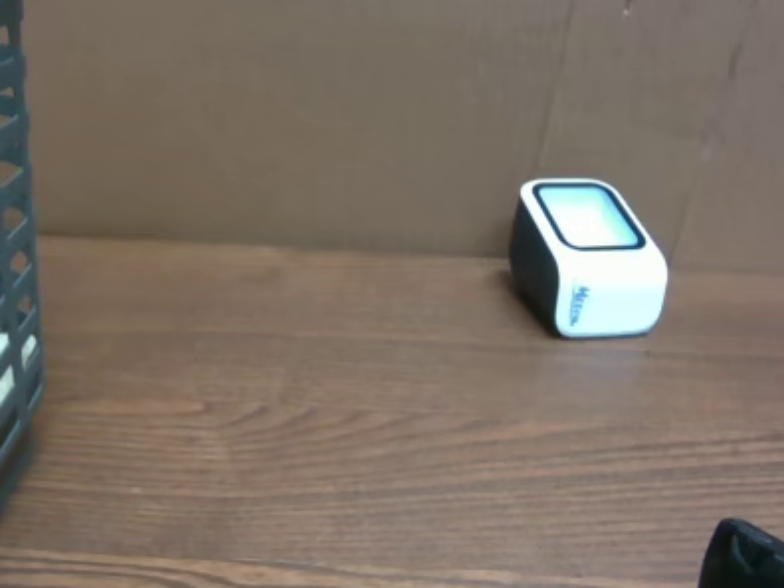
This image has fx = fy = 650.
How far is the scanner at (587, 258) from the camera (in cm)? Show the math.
True span: about 11.8 cm
Opposite edges: (509, 258), (664, 258)
Span in pixels = 664 - 509 = 155 px
Depth = focal length * true span / span in pixels = 650 * 11.8 / 155 = 49.5 cm
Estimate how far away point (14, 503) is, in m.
0.325
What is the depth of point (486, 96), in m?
0.552
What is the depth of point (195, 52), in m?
0.544
